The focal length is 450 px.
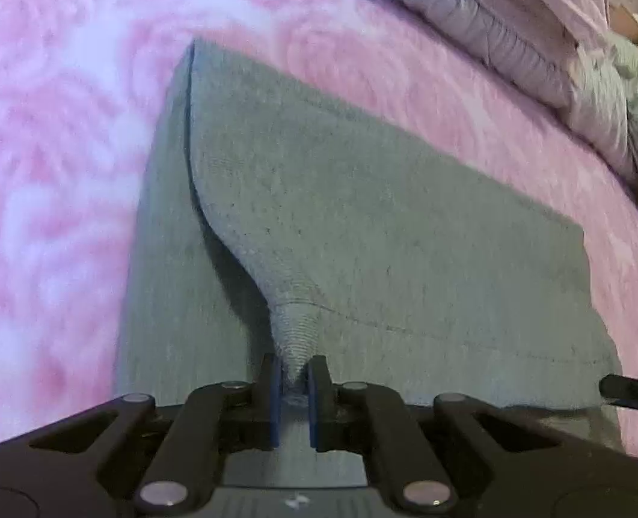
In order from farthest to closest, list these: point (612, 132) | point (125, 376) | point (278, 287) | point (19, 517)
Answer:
point (612, 132), point (278, 287), point (125, 376), point (19, 517)

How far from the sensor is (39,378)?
0.14 meters

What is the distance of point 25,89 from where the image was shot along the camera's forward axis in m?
0.18

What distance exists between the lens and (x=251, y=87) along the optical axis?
249mm

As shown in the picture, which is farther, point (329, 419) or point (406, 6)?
point (406, 6)

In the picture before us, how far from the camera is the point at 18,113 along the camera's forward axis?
0.581ft

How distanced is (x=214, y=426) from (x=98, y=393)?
0.09 m

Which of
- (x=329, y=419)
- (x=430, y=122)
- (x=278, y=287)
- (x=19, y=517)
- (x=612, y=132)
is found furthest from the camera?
(x=612, y=132)

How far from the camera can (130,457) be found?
0.242 ft

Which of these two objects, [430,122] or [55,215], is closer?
[55,215]

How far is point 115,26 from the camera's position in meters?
0.23

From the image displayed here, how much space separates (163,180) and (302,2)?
0.857 feet

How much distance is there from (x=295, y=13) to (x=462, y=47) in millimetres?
272

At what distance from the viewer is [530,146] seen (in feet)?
1.67

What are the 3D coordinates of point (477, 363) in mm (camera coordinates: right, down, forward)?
(92, 61, 249)

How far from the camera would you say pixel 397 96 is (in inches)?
14.67

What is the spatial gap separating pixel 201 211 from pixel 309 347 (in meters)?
0.08

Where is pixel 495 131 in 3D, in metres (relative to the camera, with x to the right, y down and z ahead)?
(0.194, -0.140, 0.461)

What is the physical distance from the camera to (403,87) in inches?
15.17

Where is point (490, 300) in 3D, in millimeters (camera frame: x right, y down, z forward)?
(113, 27, 283)

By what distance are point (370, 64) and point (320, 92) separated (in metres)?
0.12

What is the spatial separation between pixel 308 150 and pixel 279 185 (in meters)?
0.04
